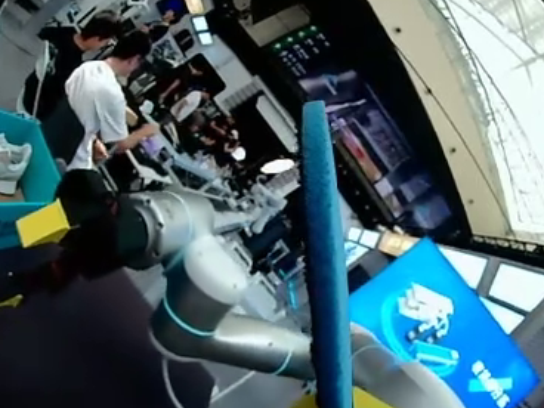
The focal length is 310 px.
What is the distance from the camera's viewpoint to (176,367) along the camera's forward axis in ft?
2.699

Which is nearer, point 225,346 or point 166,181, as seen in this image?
point 225,346

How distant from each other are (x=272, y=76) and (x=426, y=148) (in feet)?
11.955

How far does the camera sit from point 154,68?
5858mm

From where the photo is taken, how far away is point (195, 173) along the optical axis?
3.796m

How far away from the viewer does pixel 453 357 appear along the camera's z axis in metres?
1.201

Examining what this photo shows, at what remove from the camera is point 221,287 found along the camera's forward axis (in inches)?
16.10

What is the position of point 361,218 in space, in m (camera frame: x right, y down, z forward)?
(1.928, 0.286, 6.593)

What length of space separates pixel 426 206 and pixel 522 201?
206.5 centimetres

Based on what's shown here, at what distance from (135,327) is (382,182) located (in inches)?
235.90

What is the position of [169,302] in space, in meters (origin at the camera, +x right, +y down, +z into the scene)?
(-0.152, 0.131, 0.417)

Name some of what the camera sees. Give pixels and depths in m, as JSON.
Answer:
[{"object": "insole", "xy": [323, 263], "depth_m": 0.063}]

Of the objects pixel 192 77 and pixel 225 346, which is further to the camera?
pixel 192 77

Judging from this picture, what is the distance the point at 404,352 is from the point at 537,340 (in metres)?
1.780

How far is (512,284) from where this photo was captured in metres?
2.616

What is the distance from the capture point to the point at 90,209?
0.246 m

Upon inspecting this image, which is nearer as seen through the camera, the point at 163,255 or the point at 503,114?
the point at 163,255

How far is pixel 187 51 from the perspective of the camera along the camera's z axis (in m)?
7.067
